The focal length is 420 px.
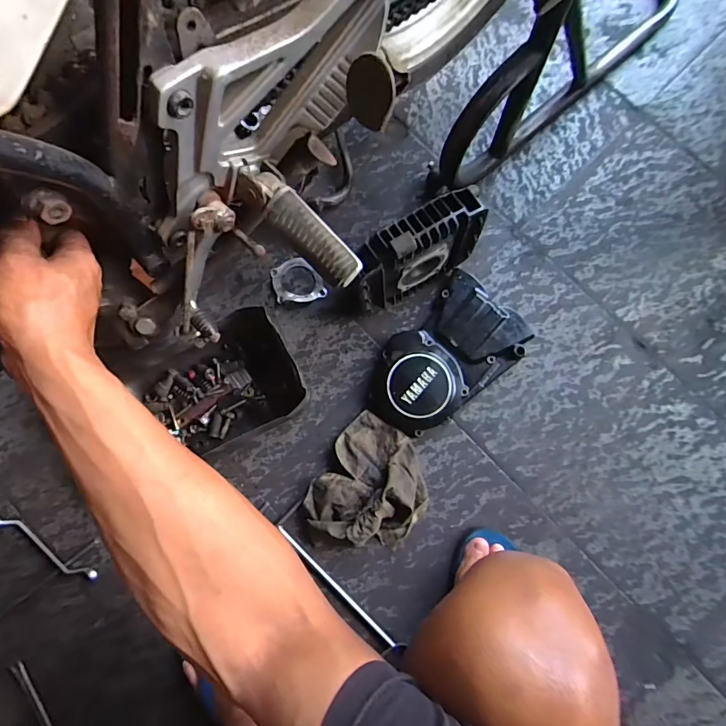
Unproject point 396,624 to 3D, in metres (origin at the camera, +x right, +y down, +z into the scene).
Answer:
(0.050, 0.389, 0.630)

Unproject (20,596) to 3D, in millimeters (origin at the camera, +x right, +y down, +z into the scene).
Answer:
(-526, 359, 651)

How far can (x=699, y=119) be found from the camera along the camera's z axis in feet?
2.359

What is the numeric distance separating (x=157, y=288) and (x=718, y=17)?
1.039m

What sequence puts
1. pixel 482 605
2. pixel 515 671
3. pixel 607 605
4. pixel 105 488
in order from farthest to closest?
pixel 607 605 → pixel 105 488 → pixel 482 605 → pixel 515 671

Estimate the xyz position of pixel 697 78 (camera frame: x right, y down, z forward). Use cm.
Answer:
(57.3, -48.8, 72.7)

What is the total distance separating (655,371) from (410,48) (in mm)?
589

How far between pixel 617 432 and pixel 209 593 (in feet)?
2.013

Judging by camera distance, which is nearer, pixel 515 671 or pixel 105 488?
pixel 515 671

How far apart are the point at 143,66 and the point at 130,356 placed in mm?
465

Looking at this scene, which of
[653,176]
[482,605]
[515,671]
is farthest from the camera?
[653,176]

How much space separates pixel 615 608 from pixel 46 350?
2.495 ft

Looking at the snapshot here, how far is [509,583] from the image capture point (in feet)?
0.852

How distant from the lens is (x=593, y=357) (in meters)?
0.652

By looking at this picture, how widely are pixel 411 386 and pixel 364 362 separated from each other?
0.093 metres

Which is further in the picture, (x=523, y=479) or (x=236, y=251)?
(x=236, y=251)

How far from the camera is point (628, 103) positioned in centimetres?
71.5

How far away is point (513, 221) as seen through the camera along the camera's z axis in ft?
2.286

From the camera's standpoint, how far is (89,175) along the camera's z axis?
0.893 feet

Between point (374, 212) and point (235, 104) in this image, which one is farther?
point (374, 212)

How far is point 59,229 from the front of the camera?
1.119 ft

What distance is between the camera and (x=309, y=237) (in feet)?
1.128

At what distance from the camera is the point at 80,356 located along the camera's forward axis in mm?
288
